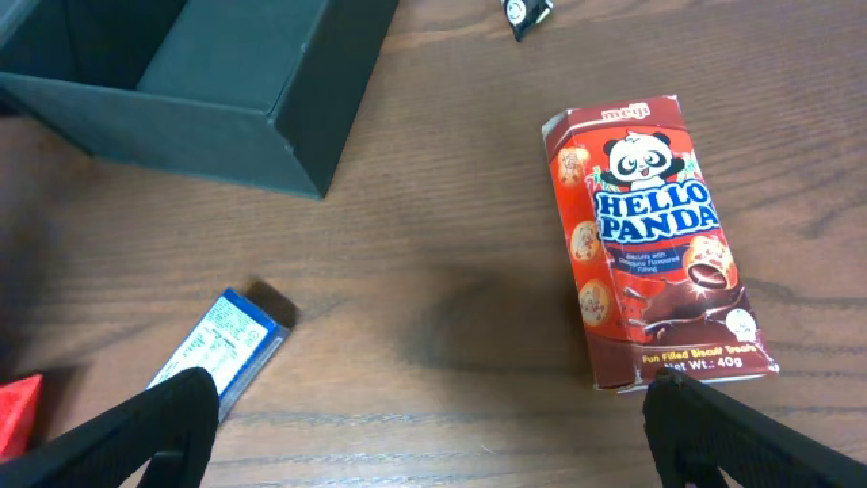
measured fingertip distance to the Hello Panda box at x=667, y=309: 140 mm
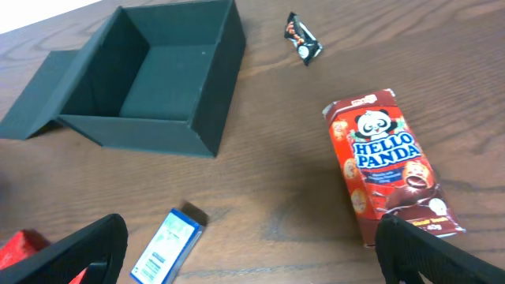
measured fingertip distance to the Hello Panda box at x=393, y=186: 174 mm
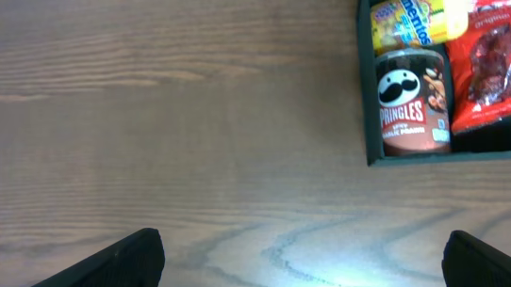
measured fingertip distance to the red bag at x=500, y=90: 289 mm
